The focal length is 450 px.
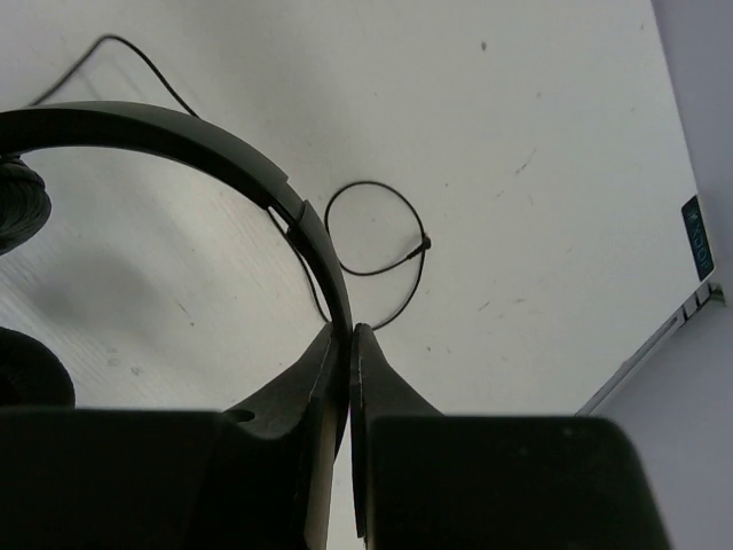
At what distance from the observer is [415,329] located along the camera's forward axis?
398mm

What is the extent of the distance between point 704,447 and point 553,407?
0.162m

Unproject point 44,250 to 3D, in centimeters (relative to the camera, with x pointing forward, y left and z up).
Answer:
(27.7, 20.1, 2.0)

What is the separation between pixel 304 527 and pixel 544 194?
0.429 m

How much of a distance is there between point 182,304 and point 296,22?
0.710 ft

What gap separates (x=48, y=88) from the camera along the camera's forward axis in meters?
0.266

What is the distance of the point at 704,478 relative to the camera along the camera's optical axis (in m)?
0.449

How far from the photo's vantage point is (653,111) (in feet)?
1.583

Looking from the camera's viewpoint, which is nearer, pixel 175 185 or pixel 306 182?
pixel 175 185

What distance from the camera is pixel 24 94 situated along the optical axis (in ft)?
0.859

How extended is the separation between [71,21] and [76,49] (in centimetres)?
1.6

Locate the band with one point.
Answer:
(172,132)

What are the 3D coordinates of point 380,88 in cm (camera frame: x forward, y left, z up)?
(35.2, -1.1, 15.2)

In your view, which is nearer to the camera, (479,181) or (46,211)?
(46,211)

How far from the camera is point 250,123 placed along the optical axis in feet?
1.036

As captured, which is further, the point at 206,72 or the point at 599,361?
the point at 599,361

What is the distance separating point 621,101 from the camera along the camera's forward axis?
1.511ft

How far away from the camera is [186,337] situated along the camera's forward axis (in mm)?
319

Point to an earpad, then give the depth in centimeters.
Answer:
(17, 206), 12.9 centimeters
